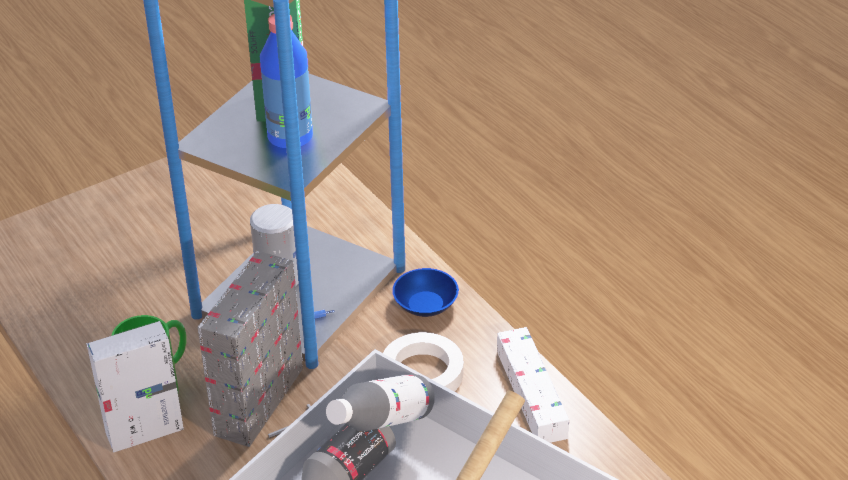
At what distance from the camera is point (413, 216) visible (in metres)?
3.581

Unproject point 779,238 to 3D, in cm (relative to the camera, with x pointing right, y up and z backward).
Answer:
(80.1, 0.3, -350.2)

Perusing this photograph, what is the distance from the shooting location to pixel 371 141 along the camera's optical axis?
3804mm

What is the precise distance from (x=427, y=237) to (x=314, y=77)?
1351 mm

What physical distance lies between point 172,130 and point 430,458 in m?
0.551

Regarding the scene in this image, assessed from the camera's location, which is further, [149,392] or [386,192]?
[386,192]

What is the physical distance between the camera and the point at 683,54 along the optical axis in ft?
13.373

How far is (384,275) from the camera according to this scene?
231.5 centimetres

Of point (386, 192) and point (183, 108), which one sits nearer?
point (386, 192)

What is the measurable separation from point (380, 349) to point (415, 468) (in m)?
0.233

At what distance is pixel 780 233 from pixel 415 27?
1.209 meters

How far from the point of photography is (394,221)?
2.279 m

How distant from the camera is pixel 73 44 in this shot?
4.156 m

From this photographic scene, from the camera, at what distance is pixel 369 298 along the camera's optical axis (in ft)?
7.512

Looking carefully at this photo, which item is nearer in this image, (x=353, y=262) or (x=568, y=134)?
(x=353, y=262)

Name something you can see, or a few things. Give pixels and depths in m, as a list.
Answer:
- bowl [425, 291]: 2.304 m

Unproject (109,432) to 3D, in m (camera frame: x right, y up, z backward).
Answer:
(-0.415, -0.254, -2.048)

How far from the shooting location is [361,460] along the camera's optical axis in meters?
1.984
